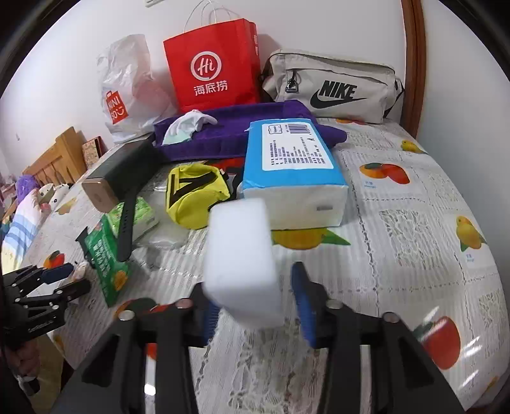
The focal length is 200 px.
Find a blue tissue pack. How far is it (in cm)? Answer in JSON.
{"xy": [291, 170], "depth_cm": 16.1}
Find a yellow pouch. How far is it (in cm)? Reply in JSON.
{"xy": [199, 180], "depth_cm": 23.8}
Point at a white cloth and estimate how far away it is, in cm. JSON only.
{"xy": [181, 130], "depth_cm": 39.0}
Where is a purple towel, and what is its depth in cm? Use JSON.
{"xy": [225, 140], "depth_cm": 28.2}
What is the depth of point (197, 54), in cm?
35.0
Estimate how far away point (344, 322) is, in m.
0.061
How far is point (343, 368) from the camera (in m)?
0.041
